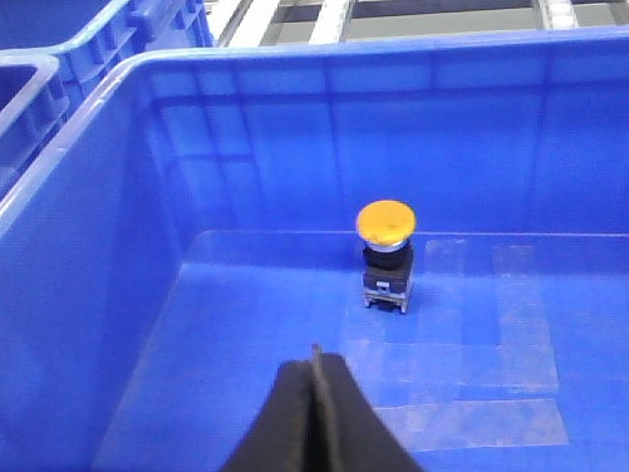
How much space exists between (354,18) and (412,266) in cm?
70.3

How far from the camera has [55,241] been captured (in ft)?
1.11

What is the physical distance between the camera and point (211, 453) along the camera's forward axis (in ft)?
1.24

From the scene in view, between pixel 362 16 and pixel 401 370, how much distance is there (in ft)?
2.48

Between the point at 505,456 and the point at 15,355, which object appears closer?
the point at 15,355

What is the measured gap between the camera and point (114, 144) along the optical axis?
399mm

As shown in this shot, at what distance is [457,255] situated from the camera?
47.3 centimetres

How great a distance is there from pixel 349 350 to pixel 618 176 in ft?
0.72

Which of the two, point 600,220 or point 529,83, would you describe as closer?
point 529,83

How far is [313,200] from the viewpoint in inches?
19.13

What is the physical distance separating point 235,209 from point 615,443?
311 millimetres

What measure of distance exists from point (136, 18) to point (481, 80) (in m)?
0.31

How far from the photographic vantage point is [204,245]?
1.684 ft

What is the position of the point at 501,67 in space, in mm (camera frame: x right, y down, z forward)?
(117, -106, 391)

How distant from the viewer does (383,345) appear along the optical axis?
0.43 m

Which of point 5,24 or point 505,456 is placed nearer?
point 505,456

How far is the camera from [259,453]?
8.1cm

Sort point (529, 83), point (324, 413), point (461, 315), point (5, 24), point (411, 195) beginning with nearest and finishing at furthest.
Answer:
point (324, 413) < point (529, 83) < point (461, 315) < point (411, 195) < point (5, 24)

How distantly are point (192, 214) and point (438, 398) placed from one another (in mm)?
244

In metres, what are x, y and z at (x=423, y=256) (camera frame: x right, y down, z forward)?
(0.084, 0.016, 0.477)

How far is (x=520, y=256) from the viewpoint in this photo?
1.525 ft

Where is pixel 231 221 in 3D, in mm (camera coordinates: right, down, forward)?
(-69, -12, 515)

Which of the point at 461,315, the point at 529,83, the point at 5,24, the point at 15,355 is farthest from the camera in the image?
the point at 5,24
